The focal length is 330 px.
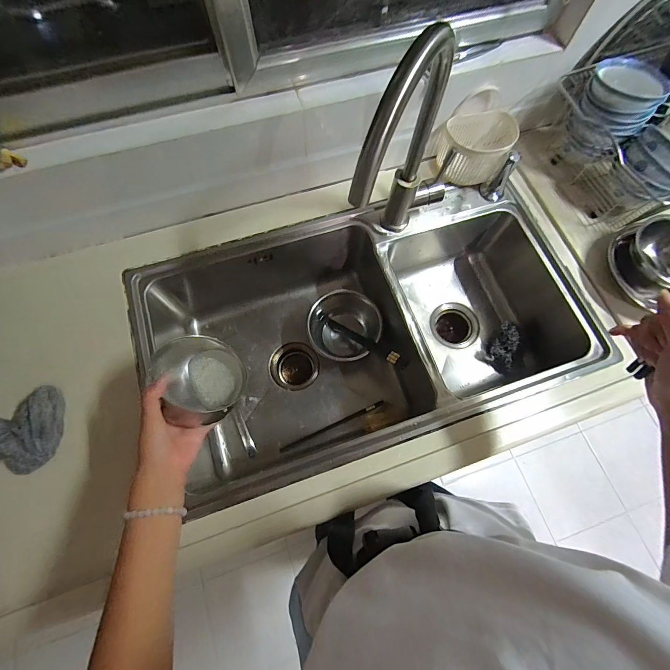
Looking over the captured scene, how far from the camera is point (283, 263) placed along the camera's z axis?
0.797 meters

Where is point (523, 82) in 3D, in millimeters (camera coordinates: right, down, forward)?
(384, -514, 676)

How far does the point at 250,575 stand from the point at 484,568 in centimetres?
126.2

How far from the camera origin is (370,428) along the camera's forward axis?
0.655 m

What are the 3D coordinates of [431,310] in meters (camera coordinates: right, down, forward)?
(0.227, -0.058, 0.785)

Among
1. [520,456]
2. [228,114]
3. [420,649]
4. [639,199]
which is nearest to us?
[420,649]

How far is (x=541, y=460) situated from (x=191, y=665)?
1421 mm

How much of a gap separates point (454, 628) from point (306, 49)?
0.674 meters

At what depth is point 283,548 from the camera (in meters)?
1.228

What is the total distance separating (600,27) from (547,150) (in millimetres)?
189

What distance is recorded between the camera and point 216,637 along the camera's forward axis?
3.639ft

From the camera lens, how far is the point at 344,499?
47.8 centimetres

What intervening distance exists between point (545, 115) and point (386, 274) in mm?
487

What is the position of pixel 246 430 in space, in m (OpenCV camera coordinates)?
(-0.185, 0.200, 0.697)

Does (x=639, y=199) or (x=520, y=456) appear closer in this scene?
(x=639, y=199)

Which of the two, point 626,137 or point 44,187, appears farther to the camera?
point 626,137

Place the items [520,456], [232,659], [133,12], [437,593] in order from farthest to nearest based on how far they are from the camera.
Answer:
1. [520,456]
2. [232,659]
3. [133,12]
4. [437,593]

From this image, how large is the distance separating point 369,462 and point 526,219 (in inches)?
22.03

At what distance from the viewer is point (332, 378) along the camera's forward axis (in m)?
0.743

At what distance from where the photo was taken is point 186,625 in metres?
1.081

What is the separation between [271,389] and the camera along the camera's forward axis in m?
0.726

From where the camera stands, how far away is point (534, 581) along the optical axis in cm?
21.0

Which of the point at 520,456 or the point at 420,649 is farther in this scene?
the point at 520,456
